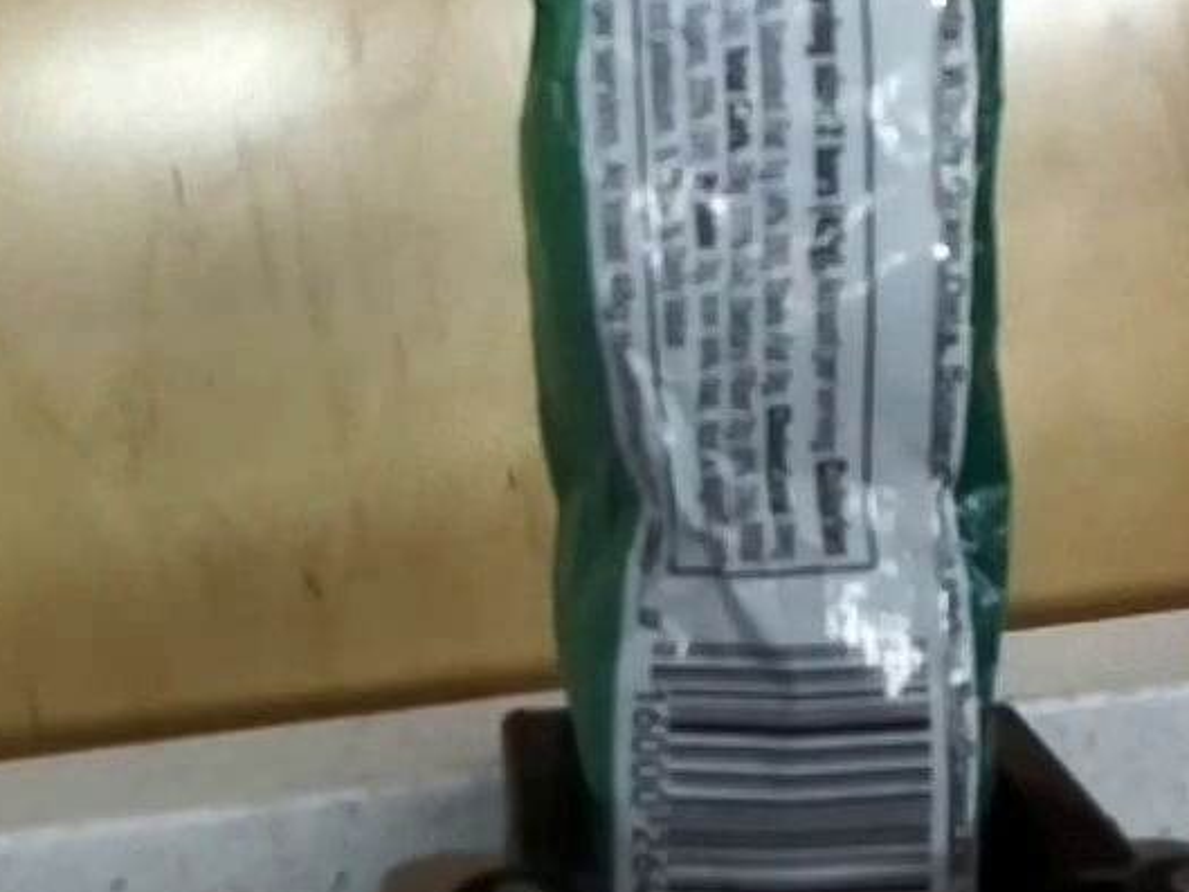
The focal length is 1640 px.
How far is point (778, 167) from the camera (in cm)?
13.5
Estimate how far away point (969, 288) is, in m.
0.137
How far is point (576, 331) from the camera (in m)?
0.142
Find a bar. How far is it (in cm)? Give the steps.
Location: (790, 297)
Edge pixels: (556, 501), (1005, 501)
Apparent size = 1005 - 556 = 449 px
Physical size ≈ 3.9 cm
Distance from the camera = focal length · physical size / apparent size = 1640 · 3.9 / 449 = 14.2 cm
